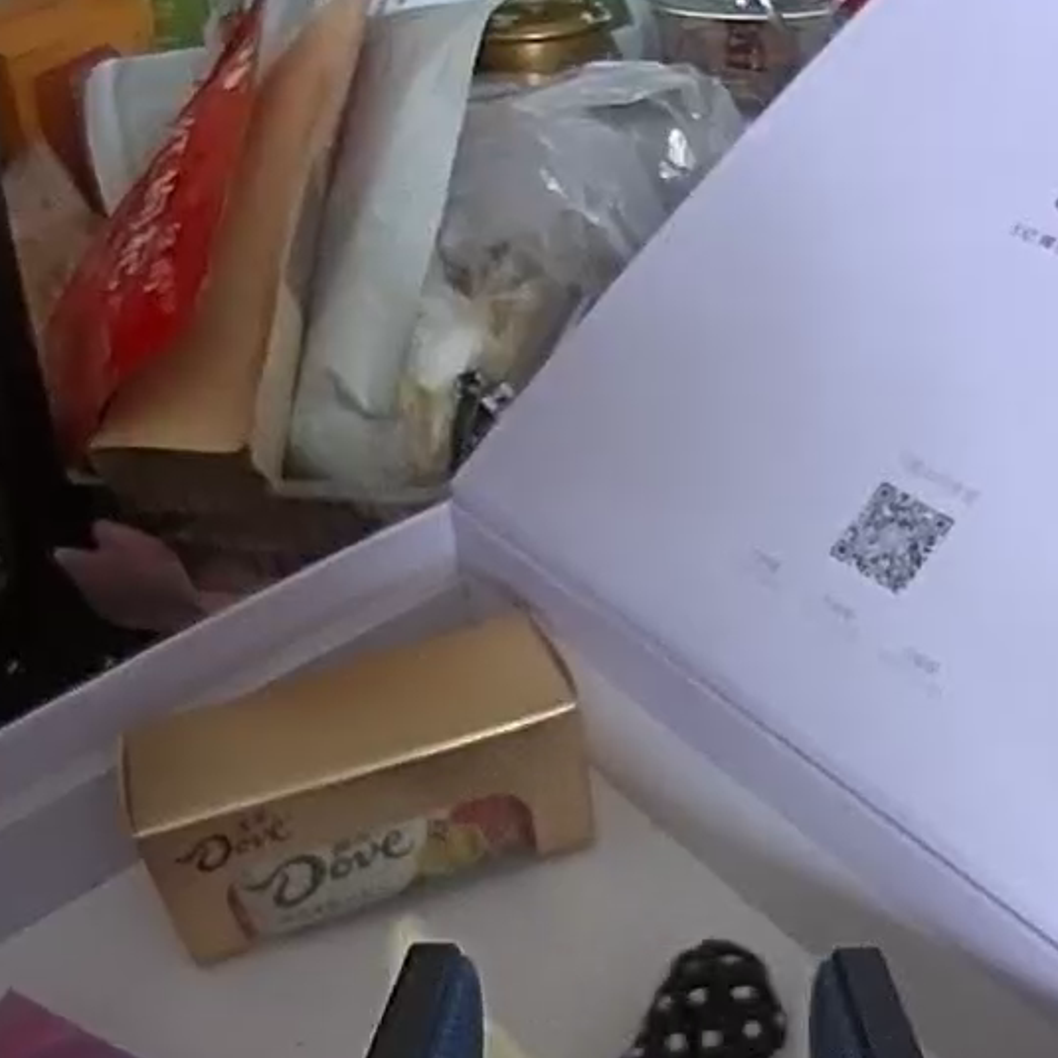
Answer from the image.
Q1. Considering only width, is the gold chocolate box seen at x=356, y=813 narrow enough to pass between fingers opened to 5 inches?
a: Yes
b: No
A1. a: Yes

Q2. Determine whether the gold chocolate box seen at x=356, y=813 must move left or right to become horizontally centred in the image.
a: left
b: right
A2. b: right

